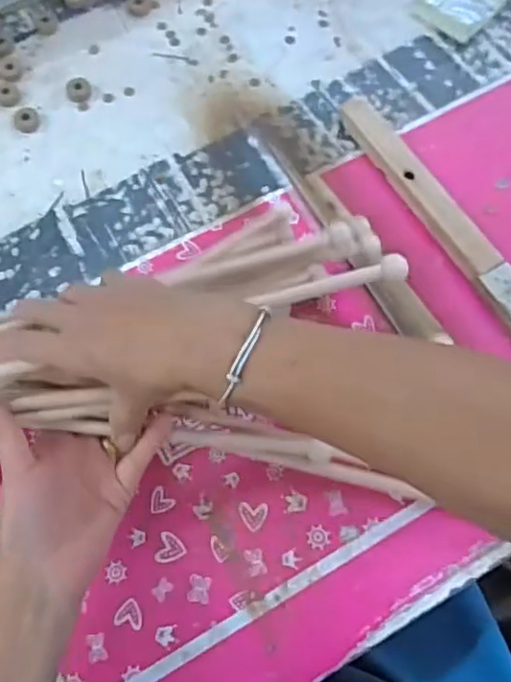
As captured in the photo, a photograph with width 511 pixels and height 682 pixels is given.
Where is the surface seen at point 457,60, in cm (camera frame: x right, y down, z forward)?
(20.4, -28.8, 65.2)

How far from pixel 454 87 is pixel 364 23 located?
122 mm

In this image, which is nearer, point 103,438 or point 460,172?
point 103,438

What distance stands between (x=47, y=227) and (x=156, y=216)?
10.2cm

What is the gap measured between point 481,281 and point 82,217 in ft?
1.172

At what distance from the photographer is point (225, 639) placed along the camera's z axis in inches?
16.97

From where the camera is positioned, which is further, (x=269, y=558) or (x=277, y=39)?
(x=277, y=39)

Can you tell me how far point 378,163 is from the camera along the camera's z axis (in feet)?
1.928

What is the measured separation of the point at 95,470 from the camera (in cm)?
42.2

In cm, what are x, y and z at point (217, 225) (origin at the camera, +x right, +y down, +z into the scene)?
(-3.8, -10.6, 56.0)

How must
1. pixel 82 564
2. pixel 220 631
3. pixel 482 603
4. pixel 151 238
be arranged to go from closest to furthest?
1. pixel 82 564
2. pixel 220 631
3. pixel 482 603
4. pixel 151 238

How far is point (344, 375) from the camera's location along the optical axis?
29.8 centimetres

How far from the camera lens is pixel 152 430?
42.2 centimetres

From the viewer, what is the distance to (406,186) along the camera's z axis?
572 millimetres

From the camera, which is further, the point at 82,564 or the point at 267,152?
the point at 267,152

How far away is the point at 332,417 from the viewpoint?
0.992 ft

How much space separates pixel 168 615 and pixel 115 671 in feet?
0.166

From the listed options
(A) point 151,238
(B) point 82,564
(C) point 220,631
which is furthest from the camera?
(A) point 151,238

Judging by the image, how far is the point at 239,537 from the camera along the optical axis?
45.7cm

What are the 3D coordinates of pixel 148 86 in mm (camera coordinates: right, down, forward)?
(-113, -262, 618)

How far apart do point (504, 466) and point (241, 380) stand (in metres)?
0.123

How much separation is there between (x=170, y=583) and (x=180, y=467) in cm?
8.4

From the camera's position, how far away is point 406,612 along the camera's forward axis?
0.446 meters
